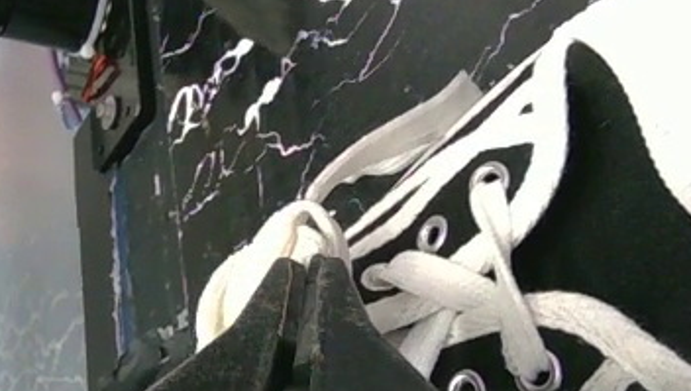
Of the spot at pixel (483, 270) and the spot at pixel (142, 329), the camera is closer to the spot at pixel (483, 270).
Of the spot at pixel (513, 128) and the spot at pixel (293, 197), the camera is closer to the spot at pixel (513, 128).
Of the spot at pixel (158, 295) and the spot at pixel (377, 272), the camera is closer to the spot at pixel (377, 272).
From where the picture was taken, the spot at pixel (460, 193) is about 0.17 metres away.
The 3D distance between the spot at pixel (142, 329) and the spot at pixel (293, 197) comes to 0.15 metres.
